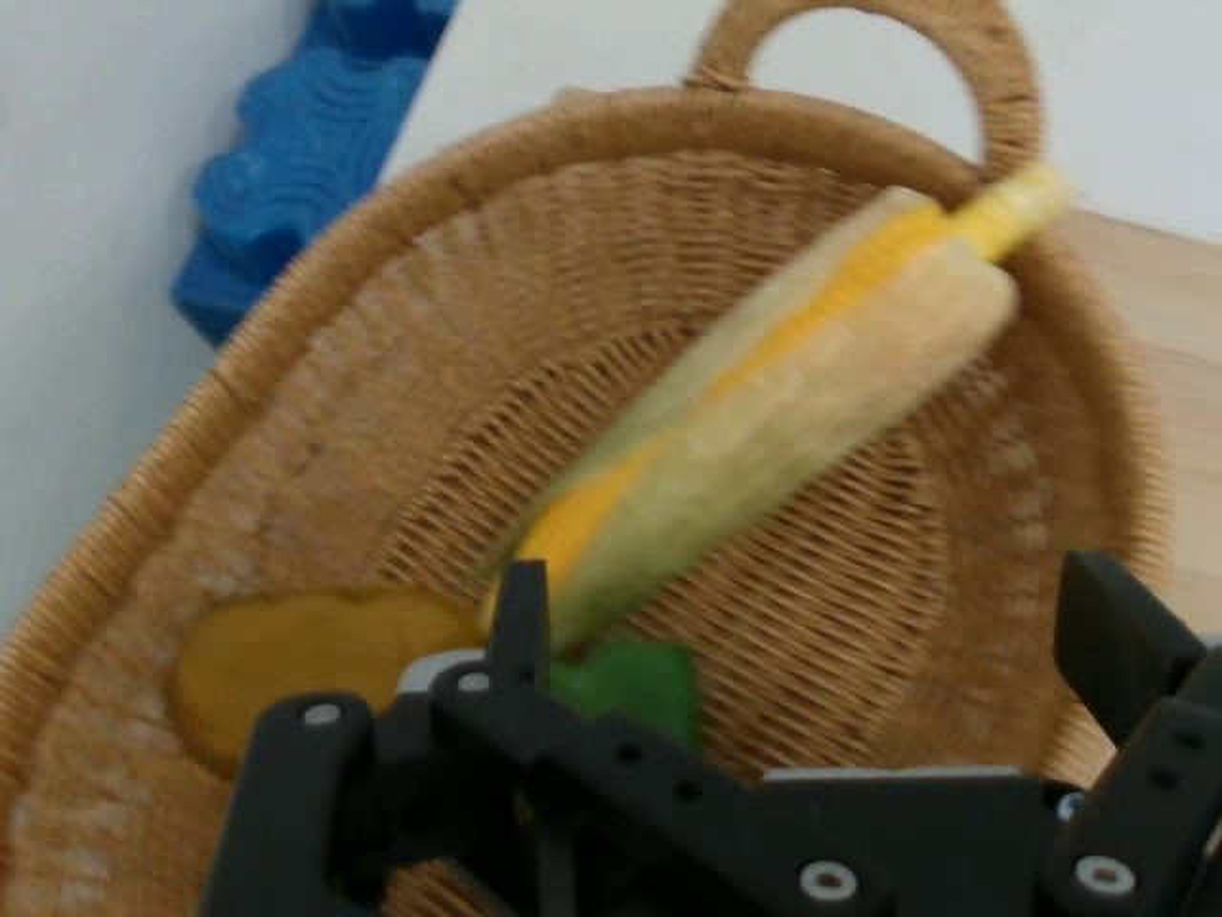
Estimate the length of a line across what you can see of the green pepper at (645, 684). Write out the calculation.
Real span: about 3.5 cm
Opposite edges: (572, 661), (697, 701)
Span in pixels = sqrt((697 - 572)^2 + (701 - 661)^2) = 131 px
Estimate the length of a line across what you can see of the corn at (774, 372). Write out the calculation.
Real span: about 5.2 cm
Opposite edges: (729, 313), (842, 460)
Span in pixels = sqrt((842 - 729)^2 + (460 - 313)^2) = 185 px
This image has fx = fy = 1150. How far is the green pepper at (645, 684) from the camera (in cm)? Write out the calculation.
Distance from the camera = focal length * real span / span in pixels = 1150 * 3.5 / 131 = 30.7 cm
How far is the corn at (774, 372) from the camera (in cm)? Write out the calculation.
Distance from the camera = focal length * real span / span in pixels = 1150 * 5.2 / 185 = 32.3 cm
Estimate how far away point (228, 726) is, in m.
0.32
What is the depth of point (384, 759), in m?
0.13
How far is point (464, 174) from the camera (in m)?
0.37
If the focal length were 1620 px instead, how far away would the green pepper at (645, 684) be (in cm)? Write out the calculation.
Distance from the camera = focal length * real span / span in pixels = 1620 * 3.5 / 131 = 43.3 cm
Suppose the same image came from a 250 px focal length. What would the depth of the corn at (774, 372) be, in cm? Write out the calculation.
Distance from the camera = focal length * real span / span in pixels = 250 * 5.2 / 185 = 7.0 cm
